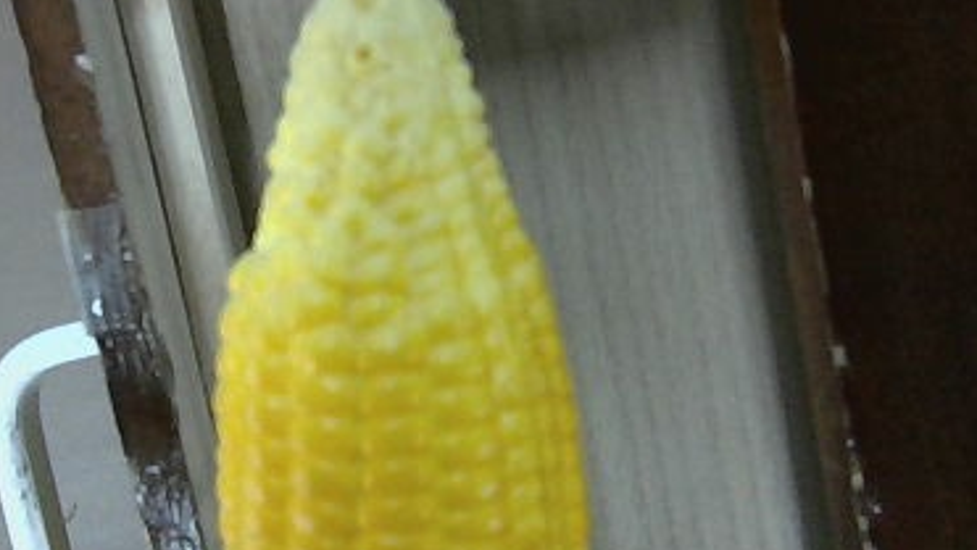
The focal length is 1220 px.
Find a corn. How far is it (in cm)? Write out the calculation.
Location: (404, 506)
Endpoints: (220, 437), (575, 423)
Size in the image = √((575 − 220)² + (437 − 423)²) = 355 px
True size ≈ 3.9 cm
Distance from the camera = focal length × true size ÷ size in the image = 1220 × 3.9 ÷ 355 = 13.4 cm
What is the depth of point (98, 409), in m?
0.39
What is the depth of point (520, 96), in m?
0.25
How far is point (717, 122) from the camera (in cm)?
25.1
